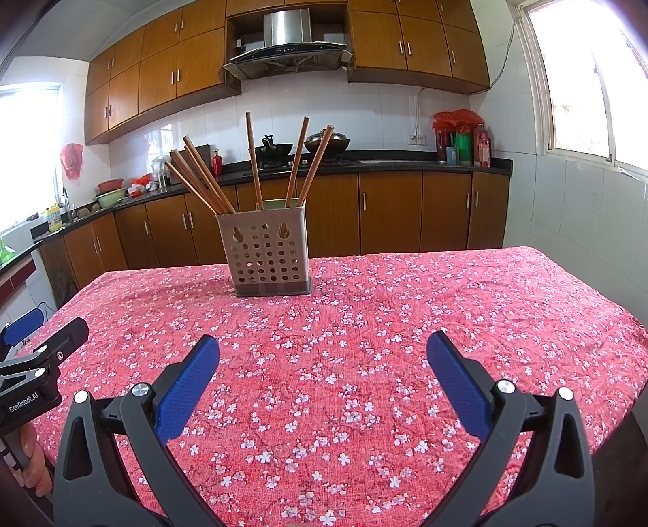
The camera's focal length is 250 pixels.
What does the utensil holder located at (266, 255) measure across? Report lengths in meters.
0.131 m wide.
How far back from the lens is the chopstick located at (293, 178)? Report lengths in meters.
Maybe 0.318 m.
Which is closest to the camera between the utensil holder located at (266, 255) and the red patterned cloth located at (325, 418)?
The red patterned cloth is closer to the camera.
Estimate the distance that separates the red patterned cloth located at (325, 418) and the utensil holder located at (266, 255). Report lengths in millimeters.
I get 255 mm.
